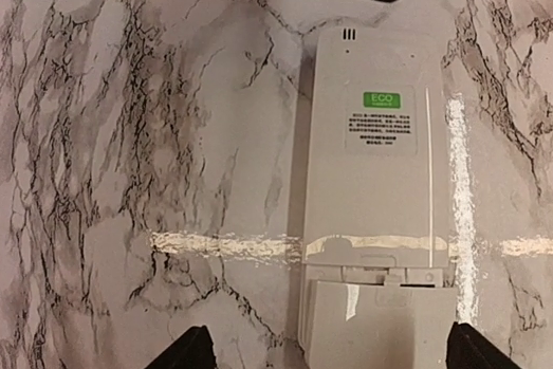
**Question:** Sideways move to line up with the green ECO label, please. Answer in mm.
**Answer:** Right by 18 mm.

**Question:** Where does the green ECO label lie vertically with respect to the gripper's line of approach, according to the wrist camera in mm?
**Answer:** Up by 52 mm.

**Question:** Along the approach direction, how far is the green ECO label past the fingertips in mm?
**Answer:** 74 mm.

